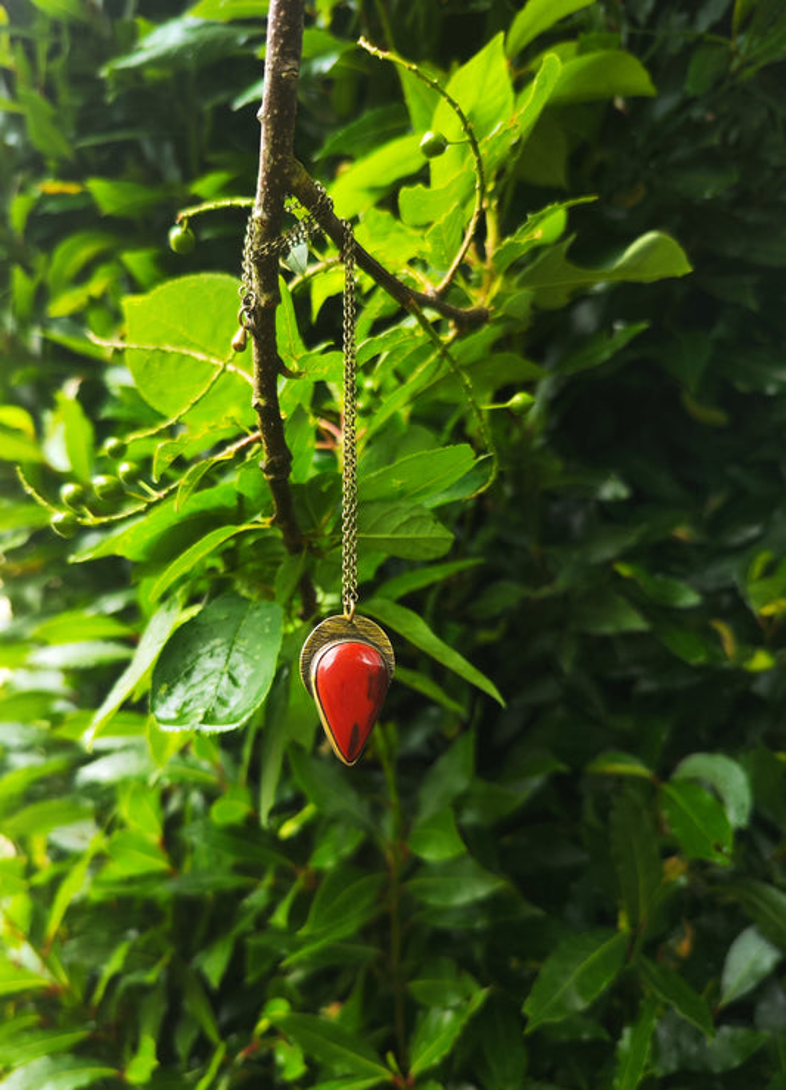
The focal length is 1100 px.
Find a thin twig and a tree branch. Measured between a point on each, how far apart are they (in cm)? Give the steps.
Thin twig: at (472, 148), depth ~ 27.4 cm
Tree branch: at (369, 261), depth ~ 26.5 cm
Difference in the image plane ~ 4.0 cm
Depth difference = 27.4 - 26.5 = 0.9 cm
Straight-line distance = sqrt(difference in the image plane**2 + depth difference**2) = sqrt(4.0**2 + 0.9**2) = 4.1 cm
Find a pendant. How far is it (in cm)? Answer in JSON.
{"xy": [348, 679], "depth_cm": 26.2}
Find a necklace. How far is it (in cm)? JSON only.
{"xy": [341, 637], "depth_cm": 27.0}
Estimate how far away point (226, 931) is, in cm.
43.7
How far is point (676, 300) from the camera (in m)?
0.43
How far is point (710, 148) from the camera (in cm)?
40.6
